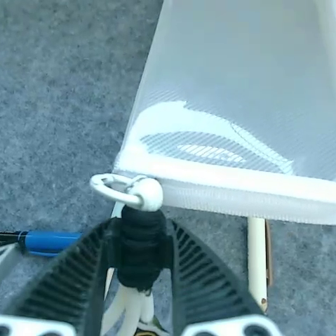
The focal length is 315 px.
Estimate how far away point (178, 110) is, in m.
0.169
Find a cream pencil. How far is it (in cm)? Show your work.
Position in the image: (257, 262)
Edge pixels: (247, 264), (271, 264)
Size in the image = 271 - 247 = 24 px
Actual size ~ 1.5 cm
Distance from the camera = focal length * actual size / size in the image = 315 * 1.5 / 24 = 19.7 cm
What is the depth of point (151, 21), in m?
0.269
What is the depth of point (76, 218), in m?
0.224
